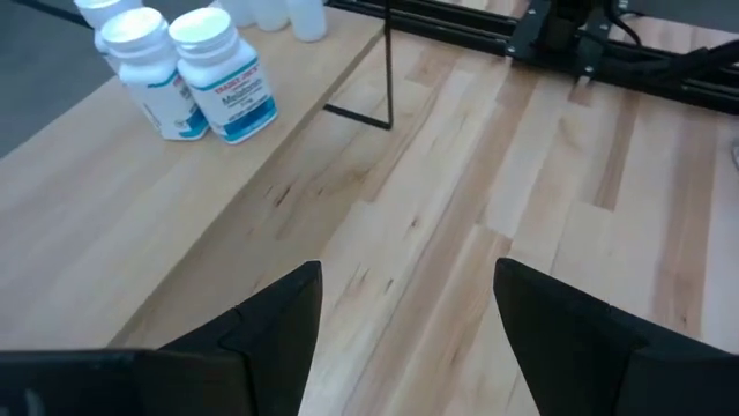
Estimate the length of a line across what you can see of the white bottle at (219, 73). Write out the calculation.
Real size: about 5.0 cm
Edges: (192, 89), (255, 53)
Size in the image = sqrt((255 - 192)^2 + (89 - 53)^2) = 73 px
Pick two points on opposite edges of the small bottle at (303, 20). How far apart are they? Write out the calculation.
Real size: about 3.1 cm
Edges: (291, 20), (325, 20)
Size in the image = 325 - 291 = 34 px
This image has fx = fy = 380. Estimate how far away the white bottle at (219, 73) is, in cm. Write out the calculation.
Distance from the camera = focal length * real size / size in the image = 380 * 5.0 / 73 = 26.0 cm
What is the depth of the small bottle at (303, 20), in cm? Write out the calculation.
Distance from the camera = focal length * real size / size in the image = 380 * 3.1 / 34 = 34.6 cm
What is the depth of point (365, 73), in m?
0.57
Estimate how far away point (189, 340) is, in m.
0.06
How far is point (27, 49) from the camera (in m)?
1.95
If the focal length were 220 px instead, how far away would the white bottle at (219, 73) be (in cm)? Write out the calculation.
Distance from the camera = focal length * real size / size in the image = 220 * 5.0 / 73 = 15.1 cm
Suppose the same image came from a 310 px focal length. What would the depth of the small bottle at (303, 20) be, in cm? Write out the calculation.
Distance from the camera = focal length * real size / size in the image = 310 * 3.1 / 34 = 28.3 cm
